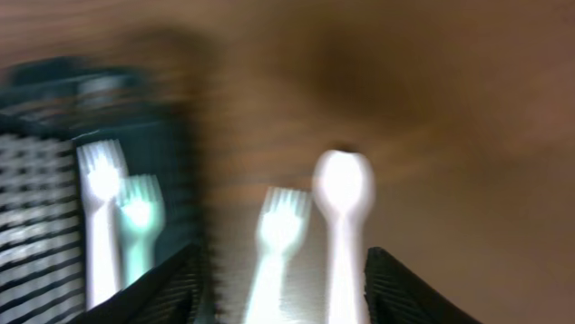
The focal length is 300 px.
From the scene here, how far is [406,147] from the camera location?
24.0 centimetres

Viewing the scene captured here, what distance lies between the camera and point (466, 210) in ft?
0.774

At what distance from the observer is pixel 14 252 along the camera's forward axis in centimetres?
19.1

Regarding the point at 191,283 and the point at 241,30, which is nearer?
the point at 191,283

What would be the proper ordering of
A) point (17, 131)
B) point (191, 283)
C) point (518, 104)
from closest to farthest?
point (191, 283)
point (17, 131)
point (518, 104)

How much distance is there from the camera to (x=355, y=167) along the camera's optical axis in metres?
0.242

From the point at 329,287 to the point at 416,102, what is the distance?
0.548ft

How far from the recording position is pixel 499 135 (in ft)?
0.774

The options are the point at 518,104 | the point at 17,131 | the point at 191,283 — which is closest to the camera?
the point at 191,283

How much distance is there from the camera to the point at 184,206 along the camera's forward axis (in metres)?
0.246

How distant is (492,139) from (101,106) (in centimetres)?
31.3

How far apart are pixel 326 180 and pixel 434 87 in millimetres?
116

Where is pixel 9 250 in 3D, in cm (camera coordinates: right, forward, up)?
(-18.1, 18.8, -5.7)

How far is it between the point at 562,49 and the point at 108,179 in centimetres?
38.8

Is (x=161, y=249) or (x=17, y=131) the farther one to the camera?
(x=161, y=249)

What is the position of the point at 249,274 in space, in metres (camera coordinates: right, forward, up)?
(-0.031, 0.244, -0.094)

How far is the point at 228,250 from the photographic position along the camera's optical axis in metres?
0.246

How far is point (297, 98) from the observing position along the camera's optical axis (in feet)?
0.808

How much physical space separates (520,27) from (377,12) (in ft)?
0.375

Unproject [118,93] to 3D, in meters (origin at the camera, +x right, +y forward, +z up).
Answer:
(-0.135, 0.231, 0.055)

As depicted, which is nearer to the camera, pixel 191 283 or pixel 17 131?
pixel 191 283

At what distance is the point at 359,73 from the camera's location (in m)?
0.244

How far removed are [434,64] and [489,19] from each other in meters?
0.057
